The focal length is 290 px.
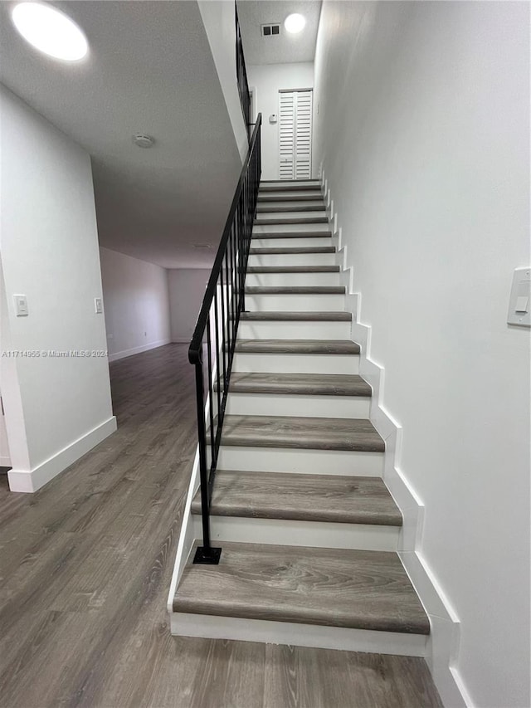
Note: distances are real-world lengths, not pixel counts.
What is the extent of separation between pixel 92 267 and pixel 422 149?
8.03ft

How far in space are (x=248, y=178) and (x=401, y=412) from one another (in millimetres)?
2484

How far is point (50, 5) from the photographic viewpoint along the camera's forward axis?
44.5 inches

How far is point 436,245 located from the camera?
96 centimetres

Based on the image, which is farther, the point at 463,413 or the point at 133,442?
the point at 133,442

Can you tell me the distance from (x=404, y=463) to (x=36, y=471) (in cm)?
218

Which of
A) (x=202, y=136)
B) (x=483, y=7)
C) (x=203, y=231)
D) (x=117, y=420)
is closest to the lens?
(x=483, y=7)

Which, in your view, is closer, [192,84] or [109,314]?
[192,84]

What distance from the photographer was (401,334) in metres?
1.26

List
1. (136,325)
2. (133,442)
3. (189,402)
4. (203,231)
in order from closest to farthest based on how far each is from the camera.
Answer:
1. (133,442)
2. (189,402)
3. (203,231)
4. (136,325)

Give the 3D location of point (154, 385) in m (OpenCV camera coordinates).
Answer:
(-1.63, 0.46, 4.28)

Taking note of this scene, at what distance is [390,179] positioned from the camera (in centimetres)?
137

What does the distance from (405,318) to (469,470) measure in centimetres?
63

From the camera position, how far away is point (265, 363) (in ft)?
6.32

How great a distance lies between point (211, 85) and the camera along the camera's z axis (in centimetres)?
157

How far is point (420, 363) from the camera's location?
1077 mm

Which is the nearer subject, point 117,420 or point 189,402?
point 117,420

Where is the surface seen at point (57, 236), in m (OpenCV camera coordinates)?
(-1.46, -0.83, 2.04)

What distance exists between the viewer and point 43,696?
2.88 ft

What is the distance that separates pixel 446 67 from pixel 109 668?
7.15 feet

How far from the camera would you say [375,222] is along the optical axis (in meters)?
1.60

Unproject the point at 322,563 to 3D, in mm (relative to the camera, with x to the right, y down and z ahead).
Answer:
(223, 822, 1140)

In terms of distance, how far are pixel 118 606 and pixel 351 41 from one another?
12.0ft
